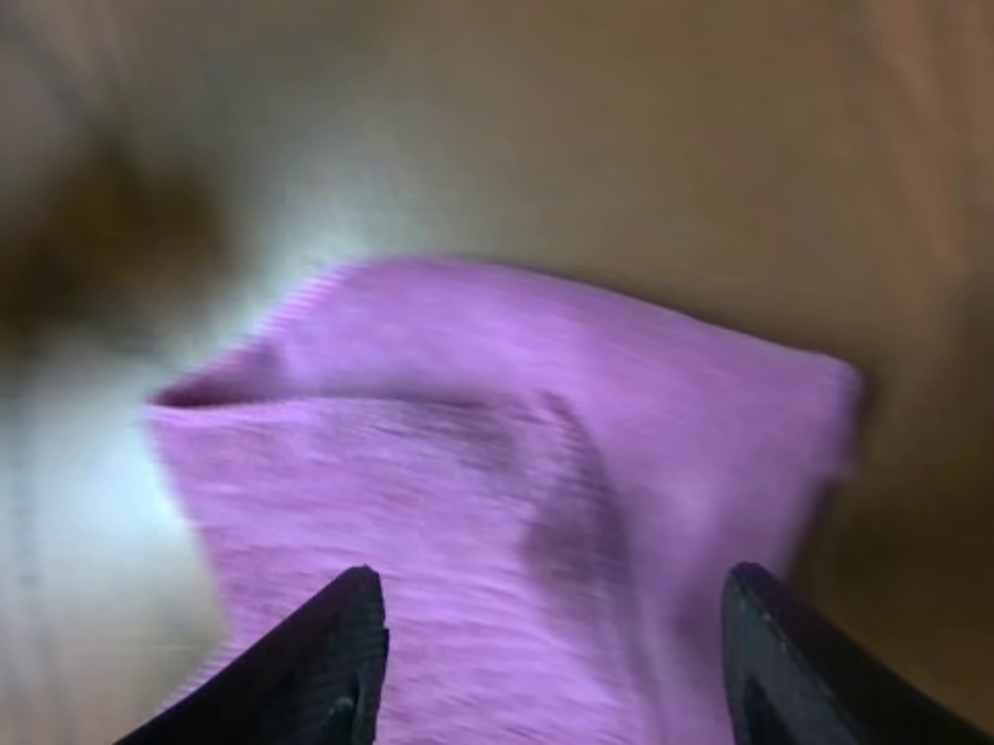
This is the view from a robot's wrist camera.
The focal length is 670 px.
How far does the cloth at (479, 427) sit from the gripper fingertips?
~8.2 cm
